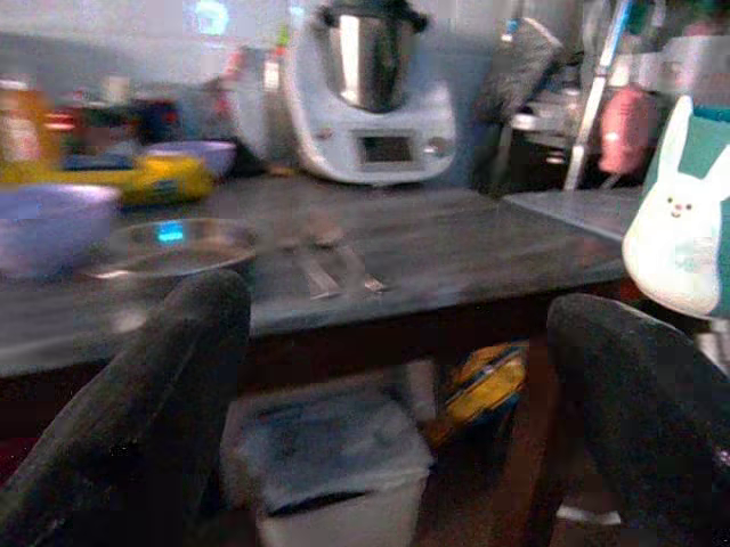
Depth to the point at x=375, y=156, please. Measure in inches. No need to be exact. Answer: The camera is 31 in from the point at x=375, y=156.
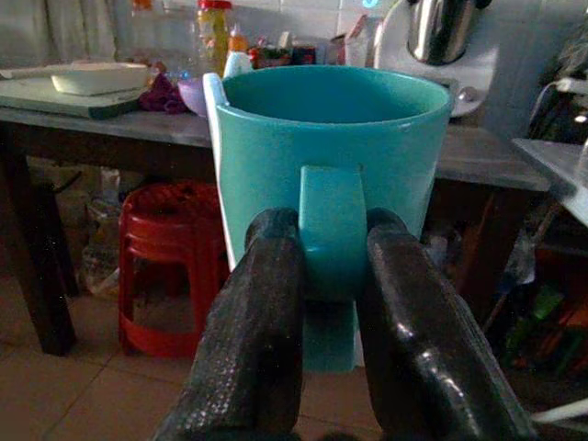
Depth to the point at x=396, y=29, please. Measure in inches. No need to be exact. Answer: The camera is 37 in from the point at x=396, y=29.
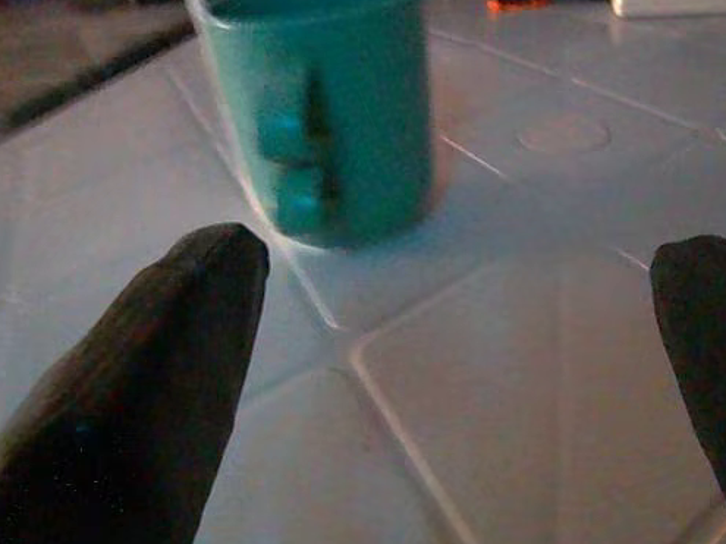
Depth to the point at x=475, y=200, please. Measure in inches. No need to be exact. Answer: The camera is 10 in from the point at x=475, y=200.
